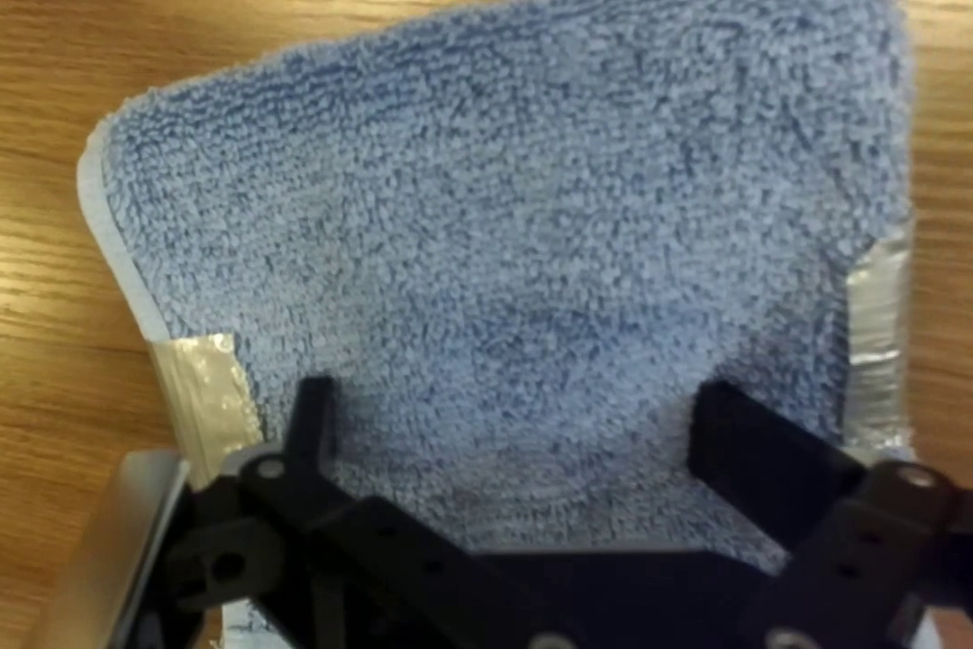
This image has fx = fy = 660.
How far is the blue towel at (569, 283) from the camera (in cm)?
15.0
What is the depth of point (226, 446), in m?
0.17
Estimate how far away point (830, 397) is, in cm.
14.7
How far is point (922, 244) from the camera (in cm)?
14.5
